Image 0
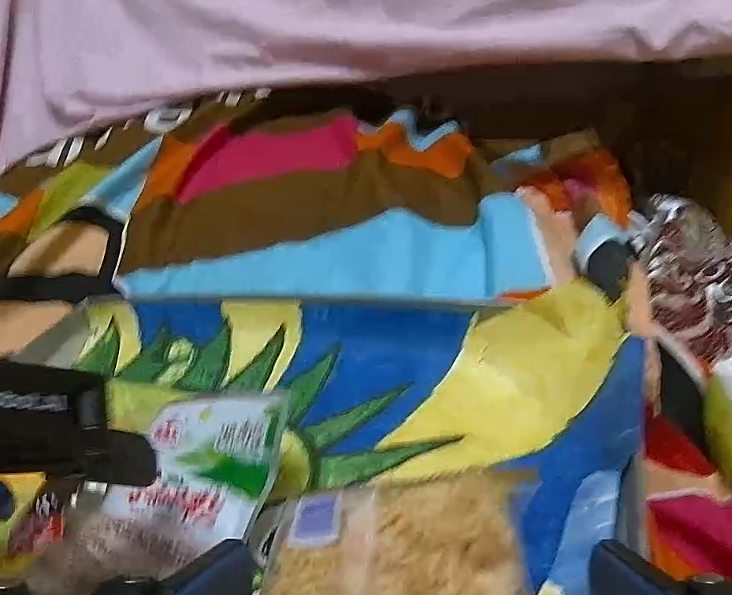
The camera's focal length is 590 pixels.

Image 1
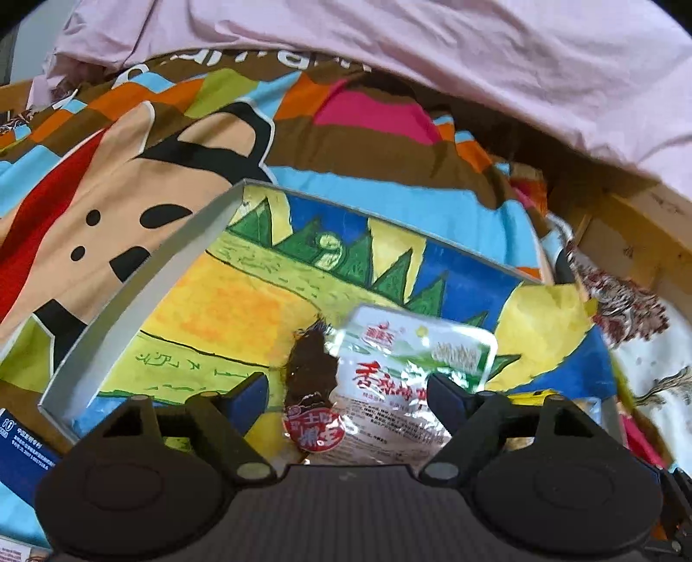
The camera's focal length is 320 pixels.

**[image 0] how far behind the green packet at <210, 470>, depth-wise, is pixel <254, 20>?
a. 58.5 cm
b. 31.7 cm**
b

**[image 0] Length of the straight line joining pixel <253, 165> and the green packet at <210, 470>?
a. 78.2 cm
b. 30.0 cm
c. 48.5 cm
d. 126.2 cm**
b

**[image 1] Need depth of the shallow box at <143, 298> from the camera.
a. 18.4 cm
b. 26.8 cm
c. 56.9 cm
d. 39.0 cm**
a

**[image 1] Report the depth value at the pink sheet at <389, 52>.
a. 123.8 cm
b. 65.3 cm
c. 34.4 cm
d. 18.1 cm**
c

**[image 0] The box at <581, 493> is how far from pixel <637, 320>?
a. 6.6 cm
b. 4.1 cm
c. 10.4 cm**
c

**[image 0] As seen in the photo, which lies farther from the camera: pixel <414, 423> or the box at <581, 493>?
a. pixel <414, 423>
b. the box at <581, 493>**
a

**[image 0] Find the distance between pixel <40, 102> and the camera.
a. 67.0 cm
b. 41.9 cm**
a

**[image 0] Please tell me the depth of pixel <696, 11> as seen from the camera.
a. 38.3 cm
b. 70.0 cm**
a

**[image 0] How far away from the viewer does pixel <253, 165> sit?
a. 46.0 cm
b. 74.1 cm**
a

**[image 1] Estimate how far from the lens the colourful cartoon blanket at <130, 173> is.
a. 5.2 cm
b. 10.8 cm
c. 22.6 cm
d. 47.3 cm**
c

